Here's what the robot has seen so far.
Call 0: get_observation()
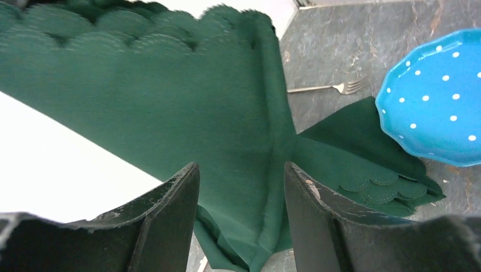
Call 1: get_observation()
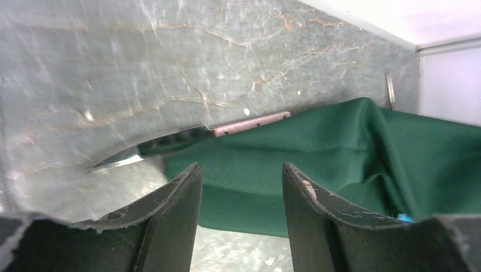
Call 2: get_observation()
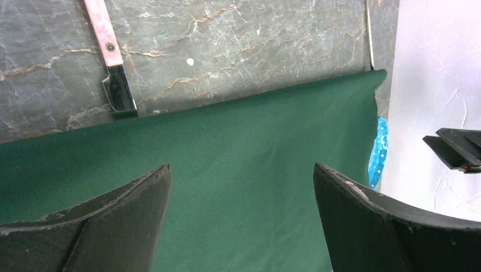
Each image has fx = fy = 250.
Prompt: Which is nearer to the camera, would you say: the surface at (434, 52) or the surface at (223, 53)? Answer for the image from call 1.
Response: Of the two, the surface at (434, 52) and the surface at (223, 53), the one nearest the camera is the surface at (223, 53).

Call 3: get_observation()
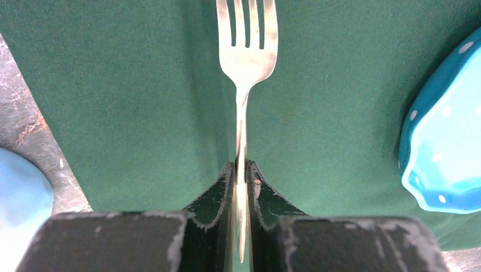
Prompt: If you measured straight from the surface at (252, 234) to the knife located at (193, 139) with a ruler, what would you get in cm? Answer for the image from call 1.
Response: The real-world distance between the surface at (252, 234) and the knife located at (193, 139) is approximately 14.8 cm.

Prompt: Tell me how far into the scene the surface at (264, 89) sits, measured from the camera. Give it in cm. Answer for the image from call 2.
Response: The surface at (264, 89) sits 30.1 cm from the camera.

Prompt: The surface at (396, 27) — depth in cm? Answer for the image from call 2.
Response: The distance from the camera to the surface at (396, 27) is 62.2 cm.

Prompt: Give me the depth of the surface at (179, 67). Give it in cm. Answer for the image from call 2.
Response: The surface at (179, 67) has a depth from the camera of 21.5 cm.

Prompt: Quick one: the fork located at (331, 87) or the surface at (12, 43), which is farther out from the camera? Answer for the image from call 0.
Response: Of the surface at (12, 43) and the fork located at (331, 87), the one with the larger depth is the fork located at (331, 87).

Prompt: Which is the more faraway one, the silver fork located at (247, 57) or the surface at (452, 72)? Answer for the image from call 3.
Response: Between the surface at (452, 72) and the silver fork located at (247, 57), the one that lies farther from the camera is the surface at (452, 72).

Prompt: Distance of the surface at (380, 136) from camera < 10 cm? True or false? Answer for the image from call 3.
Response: False

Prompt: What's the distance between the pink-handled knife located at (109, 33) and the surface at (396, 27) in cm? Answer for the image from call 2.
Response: The pink-handled knife located at (109, 33) and the surface at (396, 27) are 69.6 cm apart.

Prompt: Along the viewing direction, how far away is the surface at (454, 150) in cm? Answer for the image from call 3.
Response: The camera sees the surface at (454, 150) at a depth of 19.7 cm.

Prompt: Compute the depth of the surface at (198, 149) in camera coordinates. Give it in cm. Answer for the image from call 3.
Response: Relative to the camera, the surface at (198, 149) sits at a depth of 16.7 cm.

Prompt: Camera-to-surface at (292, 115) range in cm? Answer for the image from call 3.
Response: The range from the camera to the surface at (292, 115) is 16.6 cm.

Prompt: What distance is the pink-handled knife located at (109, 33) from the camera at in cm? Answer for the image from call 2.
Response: From where the picture was taken, the pink-handled knife located at (109, 33) is about 16.7 cm away.

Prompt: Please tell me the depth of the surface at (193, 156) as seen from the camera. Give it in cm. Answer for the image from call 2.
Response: The camera is separated from the surface at (193, 156) by 22.5 cm.

